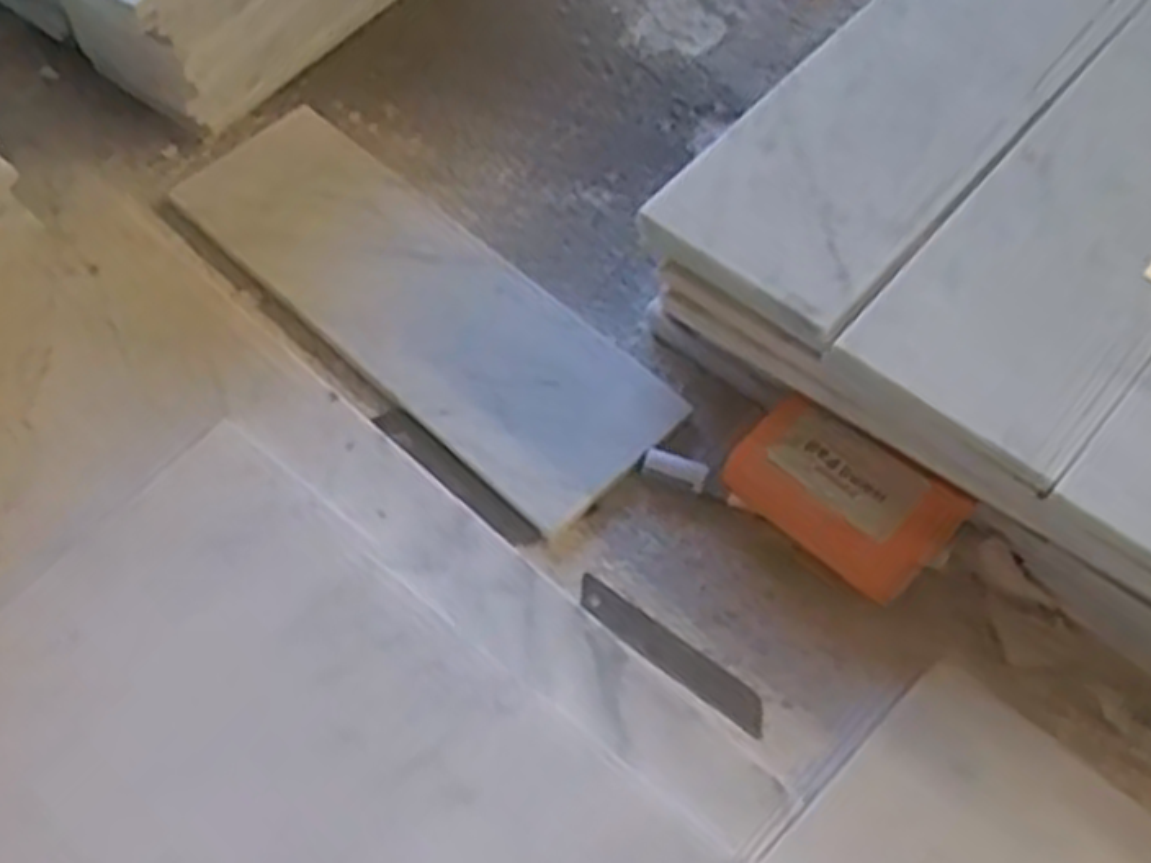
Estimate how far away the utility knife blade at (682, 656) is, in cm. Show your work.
Edges: (581, 587), (762, 720)
Real size ≈ 9.9 cm
Size in the image = sqrt((762 - 581)^2 + (720 - 587)^2) = 225 px
Focal length ≈ 1250 px
Depth = focal length * real size / size in the image = 1250 * 9.9 / 225 = 55.0 cm
